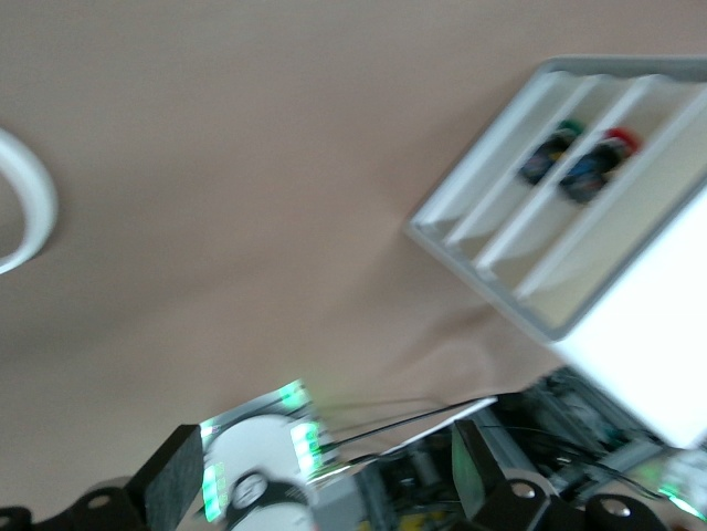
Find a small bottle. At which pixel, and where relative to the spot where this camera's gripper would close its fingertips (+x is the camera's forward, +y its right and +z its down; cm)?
[602,158], offset (25.7, 25.4, -17.3)

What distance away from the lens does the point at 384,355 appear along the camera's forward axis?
68.7 cm

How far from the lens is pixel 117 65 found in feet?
1.305

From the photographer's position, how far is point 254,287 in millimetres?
553

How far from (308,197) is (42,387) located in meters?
0.401

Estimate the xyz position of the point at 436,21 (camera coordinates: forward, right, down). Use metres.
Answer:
(0.475, 0.089, -0.278)

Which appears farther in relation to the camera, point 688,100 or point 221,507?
point 221,507

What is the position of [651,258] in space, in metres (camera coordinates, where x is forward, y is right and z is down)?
(0.330, 0.229, -0.009)

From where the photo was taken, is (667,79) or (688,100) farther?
(667,79)

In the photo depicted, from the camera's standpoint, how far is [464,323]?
2.341 feet

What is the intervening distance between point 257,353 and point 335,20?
425 millimetres

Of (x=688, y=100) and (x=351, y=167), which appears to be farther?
(x=351, y=167)

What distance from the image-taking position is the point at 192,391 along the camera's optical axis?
1.954ft

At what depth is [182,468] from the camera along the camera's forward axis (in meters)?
0.134

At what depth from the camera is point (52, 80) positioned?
0.387 metres

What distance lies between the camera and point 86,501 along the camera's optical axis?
10.3 centimetres

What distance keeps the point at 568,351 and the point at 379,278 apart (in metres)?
0.304

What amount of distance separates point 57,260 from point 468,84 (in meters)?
0.513
